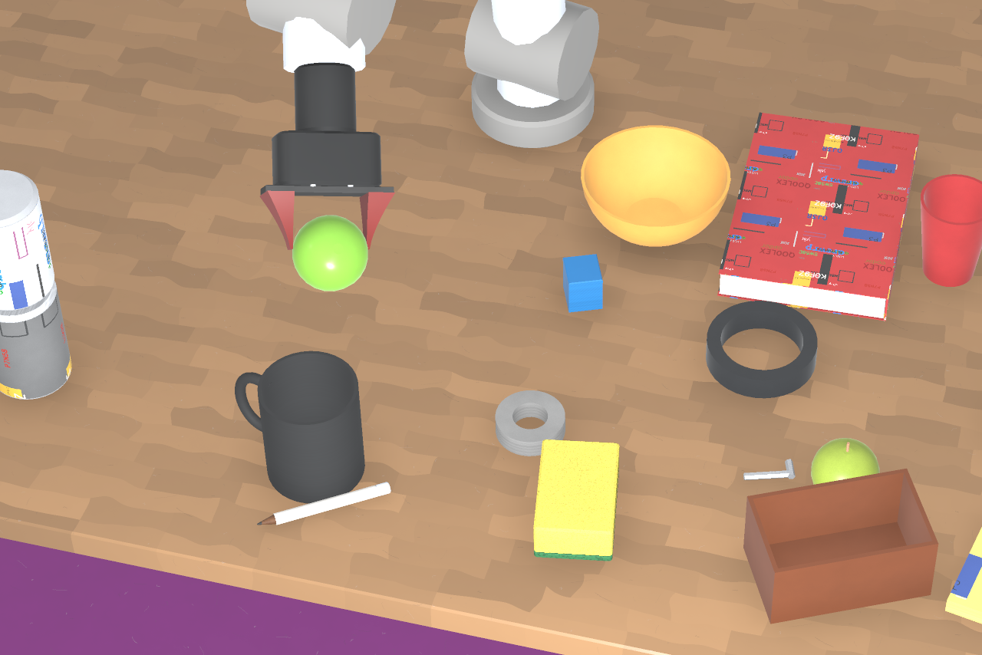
Query: Work out how far point column 881, row 429 is from the camera's viewpoint. Use meters. No need to be exact.
Result: Around 2.4 meters.
Query: What depth would a depth sensor at the camera report for the mug near column 311, row 446? Use meters. No need to be exact.
Result: Around 2.3 meters.
Query: How far is the can near column 34, row 350 from where the picture was taken? Use meters. No need to be exact.
Result: Around 2.4 meters.
Query: Estimate depth: the book near column 819, row 216. Use meters. No need to be exact.
Result: Around 2.6 meters.
